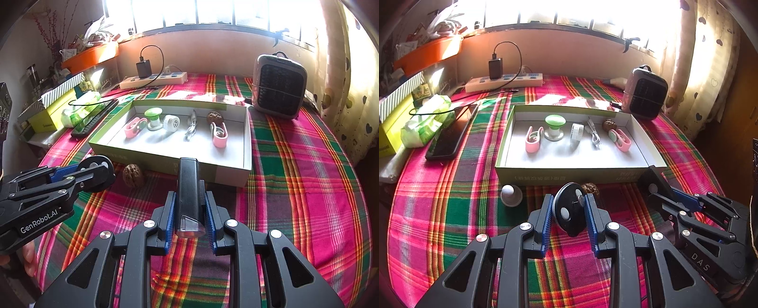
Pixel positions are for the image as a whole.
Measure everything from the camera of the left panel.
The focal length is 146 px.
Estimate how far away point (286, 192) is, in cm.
15.7
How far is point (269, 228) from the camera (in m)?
0.130
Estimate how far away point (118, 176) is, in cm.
19.5
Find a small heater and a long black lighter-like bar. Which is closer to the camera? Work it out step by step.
Small heater: at (278, 86), depth ≈ 22.1 cm
Long black lighter-like bar: at (189, 189), depth ≈ 10.8 cm
Comparison: 10.8 < 22.1
Closer to the camera: long black lighter-like bar
